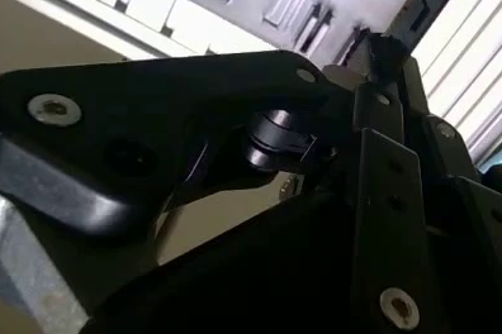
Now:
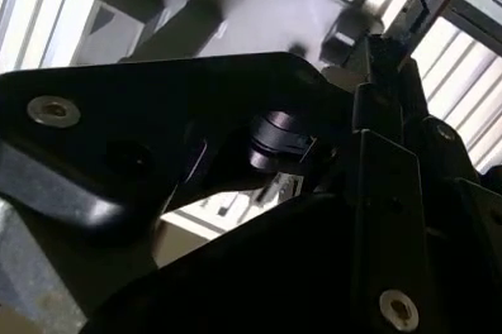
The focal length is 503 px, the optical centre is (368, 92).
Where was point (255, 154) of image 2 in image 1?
on the gripper
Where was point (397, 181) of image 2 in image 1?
on the gripper
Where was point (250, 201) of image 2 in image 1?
hidden
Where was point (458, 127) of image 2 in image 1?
out of view
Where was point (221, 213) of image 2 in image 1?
hidden
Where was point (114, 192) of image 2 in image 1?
on the gripper
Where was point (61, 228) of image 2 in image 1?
on the gripper
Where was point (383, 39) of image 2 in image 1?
on the gripper
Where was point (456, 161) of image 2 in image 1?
on the gripper
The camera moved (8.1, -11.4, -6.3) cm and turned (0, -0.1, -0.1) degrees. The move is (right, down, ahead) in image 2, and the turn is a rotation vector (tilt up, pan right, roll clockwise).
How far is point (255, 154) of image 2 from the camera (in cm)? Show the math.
Match in image 1: it moves with the camera, so can't triangulate
Depth: about 10.4 cm
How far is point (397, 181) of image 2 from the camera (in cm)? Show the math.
Match in image 1: it moves with the camera, so can't triangulate
Depth: about 8.8 cm
